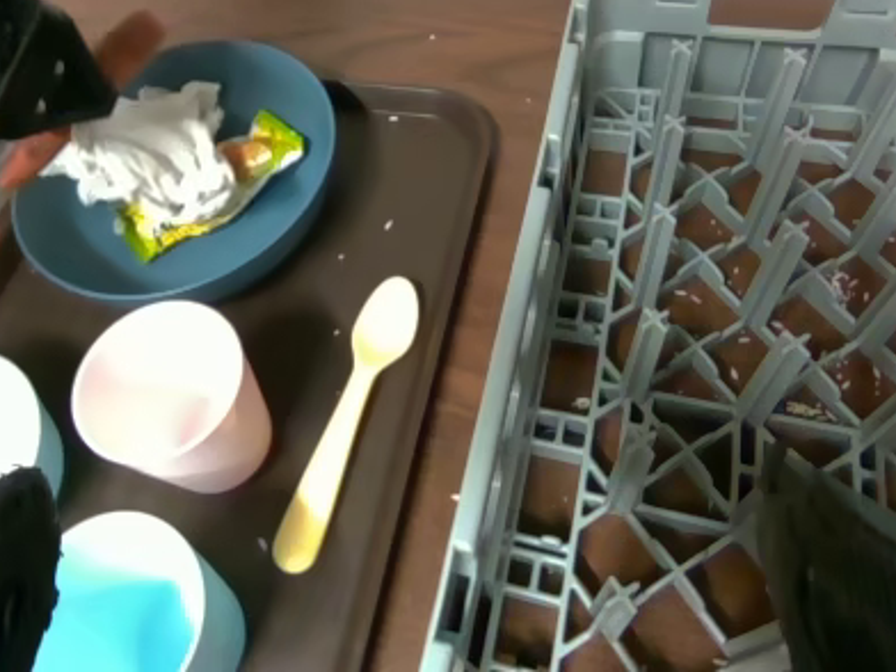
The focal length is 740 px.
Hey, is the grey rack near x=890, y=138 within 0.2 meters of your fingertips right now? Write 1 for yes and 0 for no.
0
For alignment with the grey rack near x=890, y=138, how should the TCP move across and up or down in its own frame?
right 0.270 meters, then down 0.037 meters
